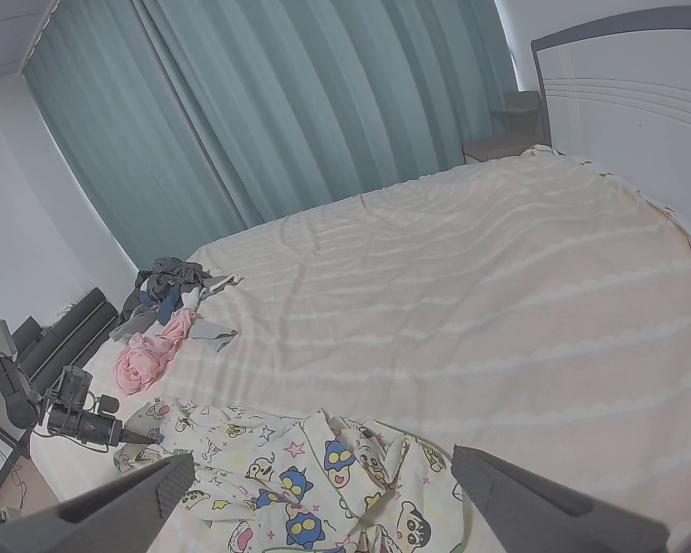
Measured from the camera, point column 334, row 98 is 1320 mm away.
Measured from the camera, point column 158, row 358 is 607 mm away.
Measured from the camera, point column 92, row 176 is 1813 mm away.
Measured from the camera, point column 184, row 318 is 716 mm away.
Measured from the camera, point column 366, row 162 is 1486 mm away.
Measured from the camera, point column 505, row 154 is 1090 mm away.
